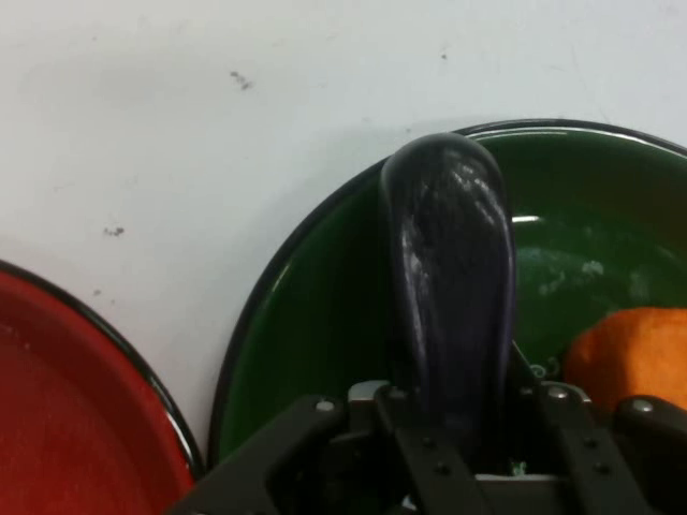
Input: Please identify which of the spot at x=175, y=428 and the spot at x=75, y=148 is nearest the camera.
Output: The spot at x=175, y=428
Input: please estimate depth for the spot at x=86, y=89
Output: 0.268 m
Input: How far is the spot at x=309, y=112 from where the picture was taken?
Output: 0.266 m
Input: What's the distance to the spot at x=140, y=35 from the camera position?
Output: 0.273 m
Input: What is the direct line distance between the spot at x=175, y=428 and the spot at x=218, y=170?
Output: 0.103 m
